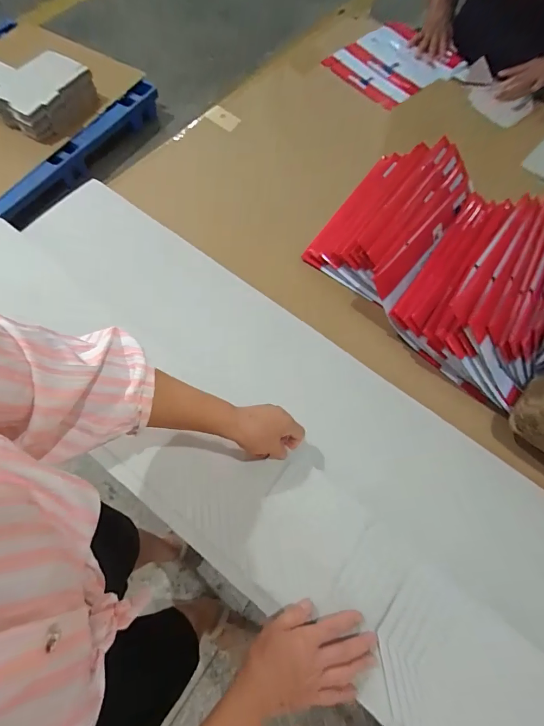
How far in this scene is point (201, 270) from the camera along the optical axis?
70.7 cm

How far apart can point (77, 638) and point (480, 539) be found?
473 millimetres

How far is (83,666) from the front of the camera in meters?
0.241

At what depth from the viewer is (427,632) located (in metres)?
0.449

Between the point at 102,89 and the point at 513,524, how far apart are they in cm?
224.6

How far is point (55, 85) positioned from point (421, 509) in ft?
6.678

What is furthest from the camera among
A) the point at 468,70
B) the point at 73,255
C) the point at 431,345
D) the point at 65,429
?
the point at 468,70

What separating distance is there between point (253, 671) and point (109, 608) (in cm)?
18.6

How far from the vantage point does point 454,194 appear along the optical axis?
0.689 m

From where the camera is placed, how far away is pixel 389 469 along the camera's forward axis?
0.531 meters

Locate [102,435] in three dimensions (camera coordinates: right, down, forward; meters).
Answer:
(-0.171, 0.073, 0.363)

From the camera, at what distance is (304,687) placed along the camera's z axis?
0.403 meters

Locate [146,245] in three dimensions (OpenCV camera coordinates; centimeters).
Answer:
(-24.8, -23.2, 70.8)

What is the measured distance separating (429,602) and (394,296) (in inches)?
17.59

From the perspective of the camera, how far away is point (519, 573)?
446 mm

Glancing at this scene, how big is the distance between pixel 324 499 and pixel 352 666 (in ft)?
0.616

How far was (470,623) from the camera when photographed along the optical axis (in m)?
0.446

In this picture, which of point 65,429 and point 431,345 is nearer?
point 65,429

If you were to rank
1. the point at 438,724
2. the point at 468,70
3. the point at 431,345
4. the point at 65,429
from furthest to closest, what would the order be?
the point at 468,70 > the point at 431,345 > the point at 438,724 > the point at 65,429

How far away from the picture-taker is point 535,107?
84.6cm

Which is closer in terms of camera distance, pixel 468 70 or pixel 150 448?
pixel 150 448

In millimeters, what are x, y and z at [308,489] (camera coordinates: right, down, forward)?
(52, 183, 520)

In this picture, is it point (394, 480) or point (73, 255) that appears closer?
point (394, 480)
